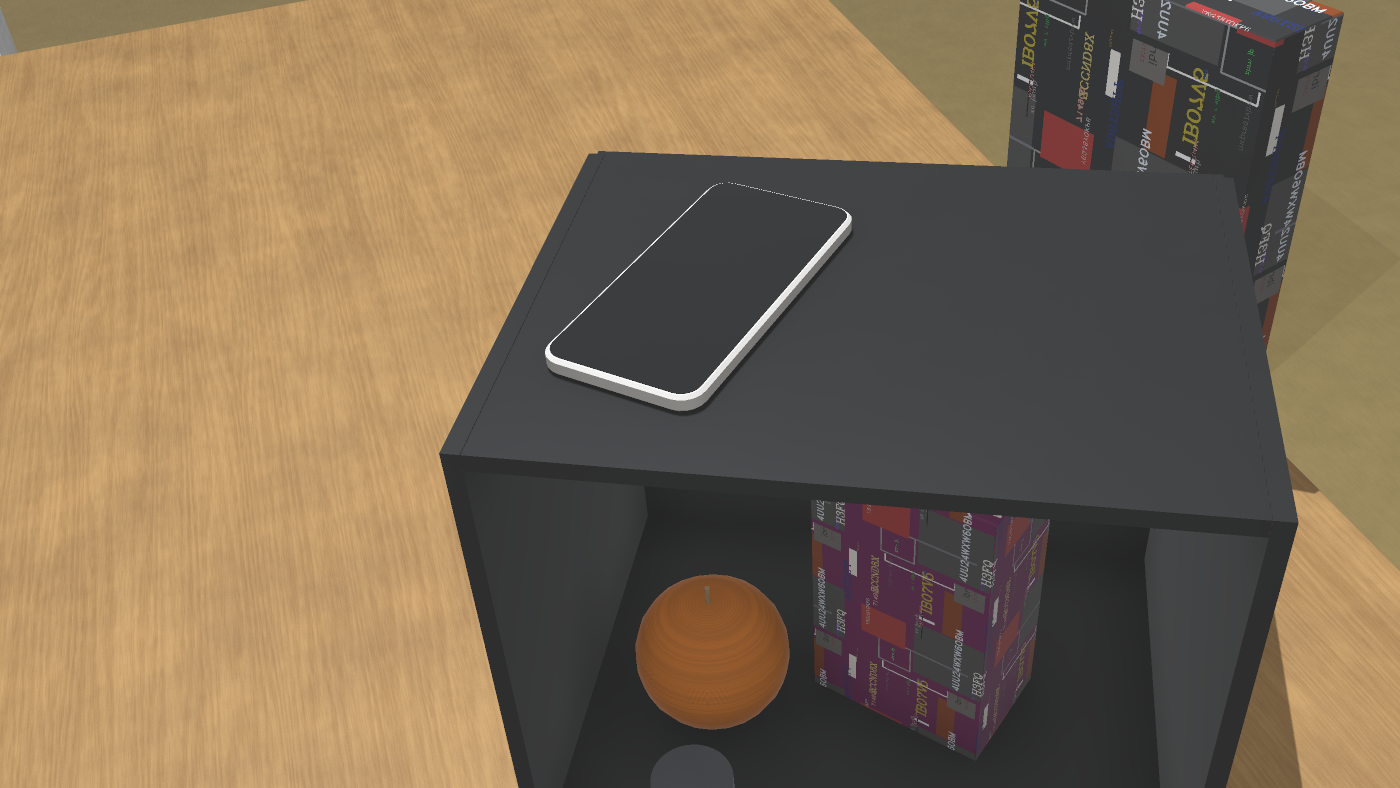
So how far is the box at x=927, y=614 from the phone at x=699, y=296 in cm? Digits only.
19.2
From the camera, how far is the phone at x=699, y=296 in cm? Digits only.
58.5
what is distance of the box at x=927, y=614 to the camera
(in cm) Digits only.
66.0
camera-to-surface at x=718, y=503 minus camera-to-surface at x=1000, y=179 in cm? Digits only.
17.7
Depth of the surface at x=1170, y=364 from the viewer in cm? Digits only.
54.4
